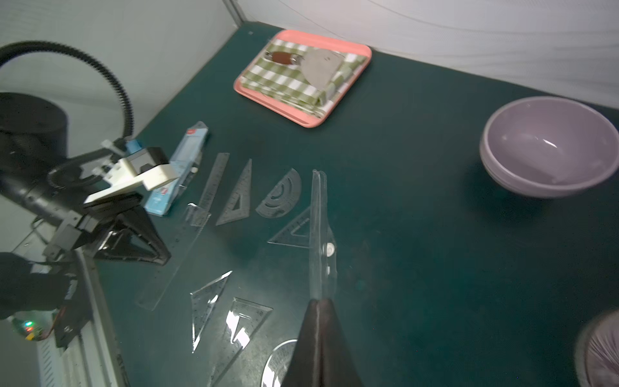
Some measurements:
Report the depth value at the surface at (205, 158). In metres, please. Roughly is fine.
~0.52m

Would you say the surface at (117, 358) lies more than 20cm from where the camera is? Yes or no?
yes

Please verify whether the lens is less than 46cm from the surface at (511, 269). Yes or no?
yes

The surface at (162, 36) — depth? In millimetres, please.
~614mm

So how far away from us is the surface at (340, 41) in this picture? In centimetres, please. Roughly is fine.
~52cm

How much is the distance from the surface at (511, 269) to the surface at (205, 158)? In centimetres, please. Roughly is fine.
~58cm

